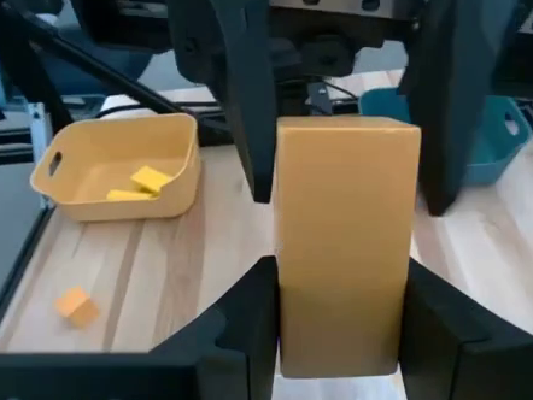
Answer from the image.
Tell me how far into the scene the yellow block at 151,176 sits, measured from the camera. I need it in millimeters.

Its depth is about 555 millimeters.

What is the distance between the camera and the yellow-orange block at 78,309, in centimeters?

Approximately 42.6 centimeters.

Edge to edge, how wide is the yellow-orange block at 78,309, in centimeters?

roughly 4.0 centimeters

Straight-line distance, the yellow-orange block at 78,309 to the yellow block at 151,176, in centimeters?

Looks like 20.6 centimeters.

